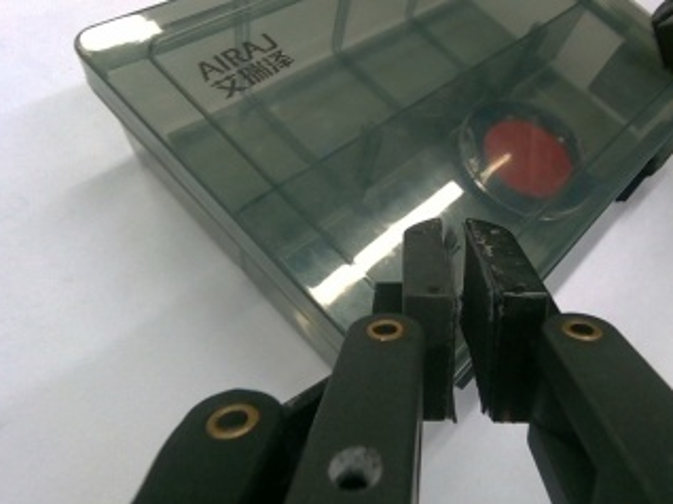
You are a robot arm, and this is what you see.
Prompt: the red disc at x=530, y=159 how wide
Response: around 3.9 cm

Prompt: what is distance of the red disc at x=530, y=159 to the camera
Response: around 19.3 cm

